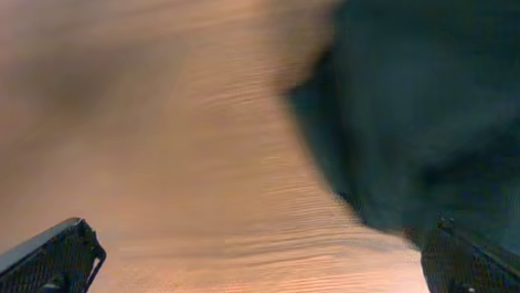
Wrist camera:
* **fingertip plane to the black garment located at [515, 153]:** 13.5 cm.
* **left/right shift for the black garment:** Right 17.3 cm.
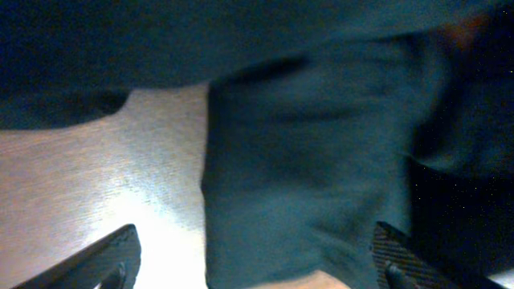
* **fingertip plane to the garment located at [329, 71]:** 6.8 cm.
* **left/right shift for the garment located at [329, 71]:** Right 3.8 cm.
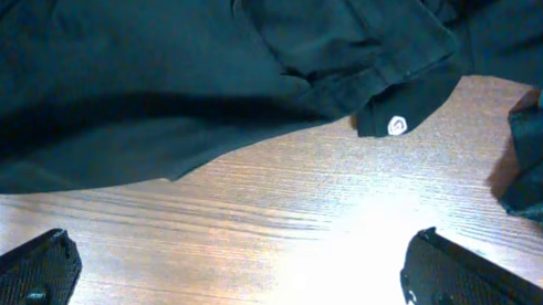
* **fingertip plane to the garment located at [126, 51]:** 25.9 cm.
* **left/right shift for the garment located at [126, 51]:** Left 10.8 cm.
